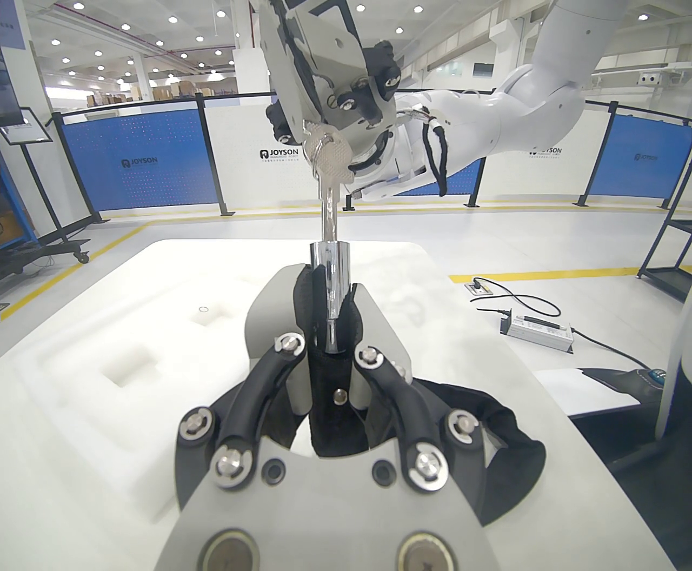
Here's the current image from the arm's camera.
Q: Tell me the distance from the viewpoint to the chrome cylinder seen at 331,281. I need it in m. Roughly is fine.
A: ~0.11 meters
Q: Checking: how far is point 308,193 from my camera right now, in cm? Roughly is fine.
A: ~292 centimeters
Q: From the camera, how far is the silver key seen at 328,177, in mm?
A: ~111 millimeters
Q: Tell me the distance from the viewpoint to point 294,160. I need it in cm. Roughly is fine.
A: ~271 centimeters
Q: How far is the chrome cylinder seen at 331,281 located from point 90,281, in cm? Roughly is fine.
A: ~227 centimeters
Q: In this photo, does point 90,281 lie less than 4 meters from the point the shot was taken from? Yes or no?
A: yes
